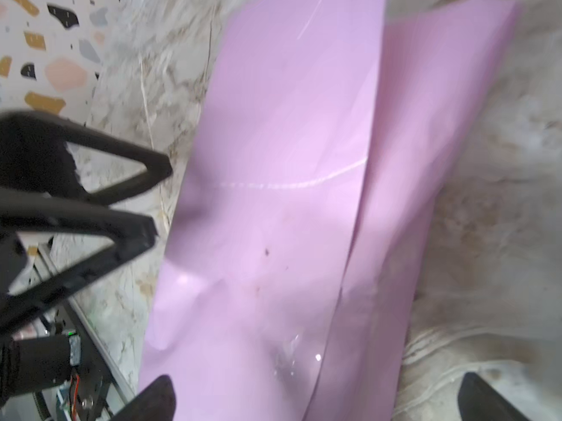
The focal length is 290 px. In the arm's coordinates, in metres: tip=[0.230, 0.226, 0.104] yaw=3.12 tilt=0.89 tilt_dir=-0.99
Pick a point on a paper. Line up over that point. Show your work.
Paper: at (279, 317)
Going straight down, the gripper lands at: (328, 382)
Error right in the picture ≈ -0.020 m
Error up in the picture ≈ 0.020 m
Picture right, in the arm's axes = (cos(yaw), sin(yaw)) = (cos(3.12), sin(3.12)) = (-1.000, 0.022)
Picture up, in the arm's axes = (-sin(yaw), cos(yaw)) = (-0.022, -1.000)
Move = error right * picture right + error up * picture up = -0.020 * (-1.000, 0.022) + 0.020 * (-0.022, -1.000) = (0.020, -0.020) m
Goal = tip + move = (0.230, 0.226) + (0.020, -0.020) = (0.250, 0.206) m
Distance to move = sqrt(0.020^2 + (-0.020)^2) = 0.028 m
Already lined up (within 0.02 m)? 0.028 >= 0.02, so no
